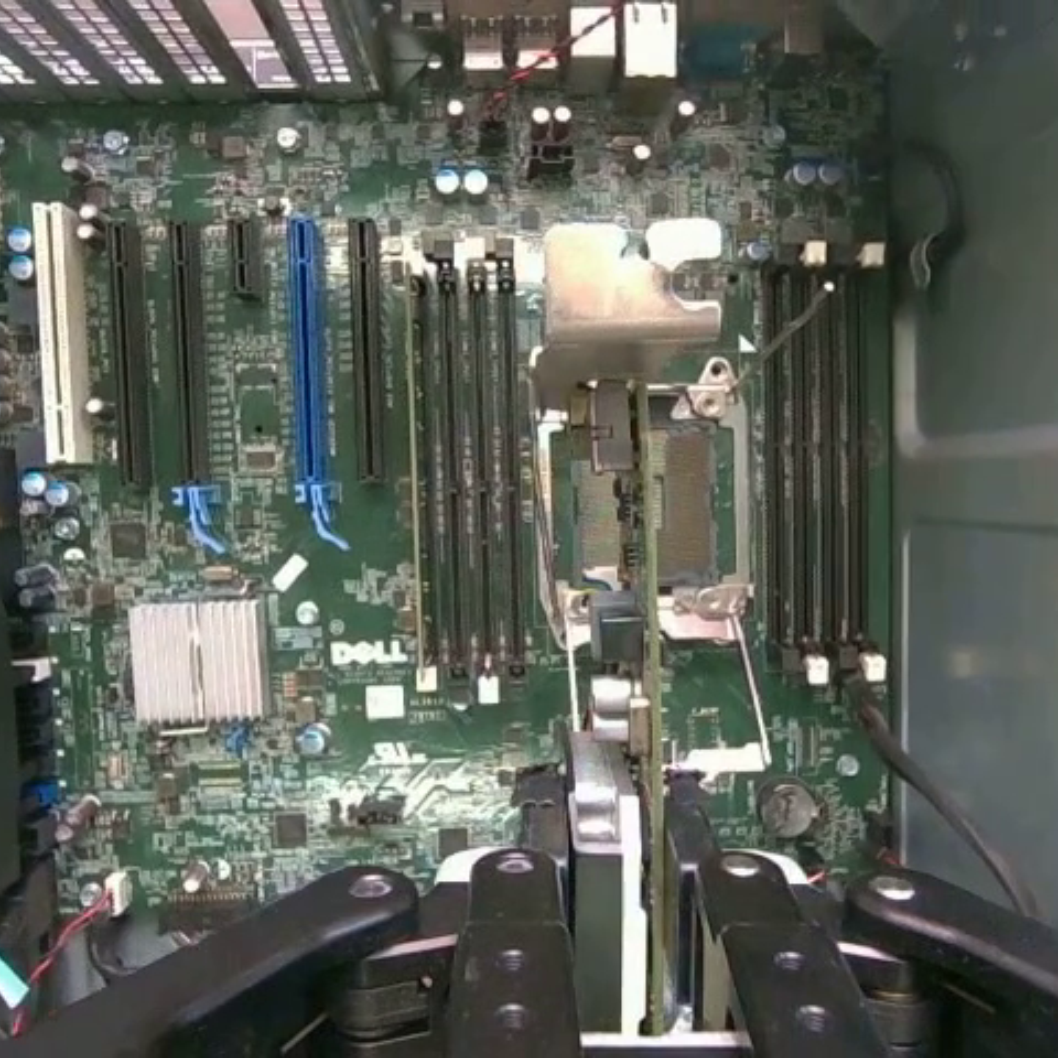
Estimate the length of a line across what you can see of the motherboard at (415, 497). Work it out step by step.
Physical size ≈ 30.5 cm
Edge pixels: (24, 523), (884, 468)
Apparent size = √((884 - 24)² + (523 - 468)²) = 862 px
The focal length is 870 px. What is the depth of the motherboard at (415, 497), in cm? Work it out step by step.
Depth = focal length · physical size / apparent size = 870 · 30.5 / 862 = 30.8 cm
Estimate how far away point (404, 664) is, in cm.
31.1
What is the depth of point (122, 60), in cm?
26.6
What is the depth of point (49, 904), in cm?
30.2
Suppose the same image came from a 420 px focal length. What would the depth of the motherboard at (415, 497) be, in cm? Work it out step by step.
Depth = focal length · physical size / apparent size = 420 · 30.5 / 862 = 14.9 cm
